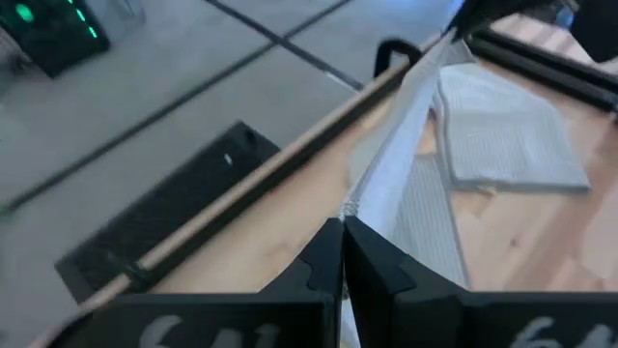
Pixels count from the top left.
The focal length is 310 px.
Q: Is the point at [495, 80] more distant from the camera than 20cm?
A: yes
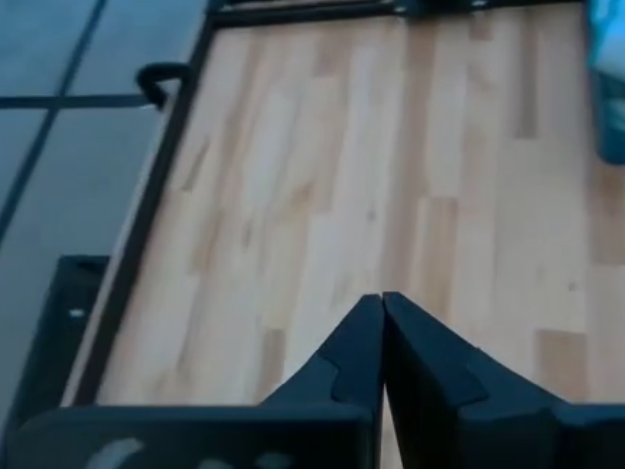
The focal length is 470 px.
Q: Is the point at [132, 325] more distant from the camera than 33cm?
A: yes
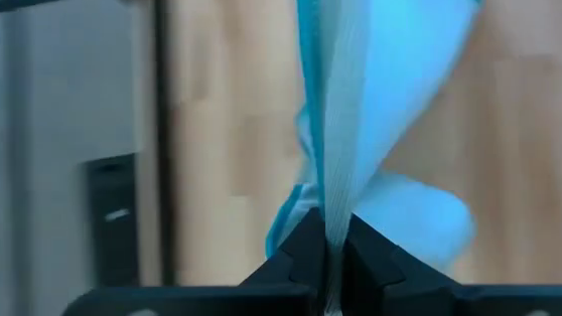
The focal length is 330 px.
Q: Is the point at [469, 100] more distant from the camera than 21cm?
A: yes
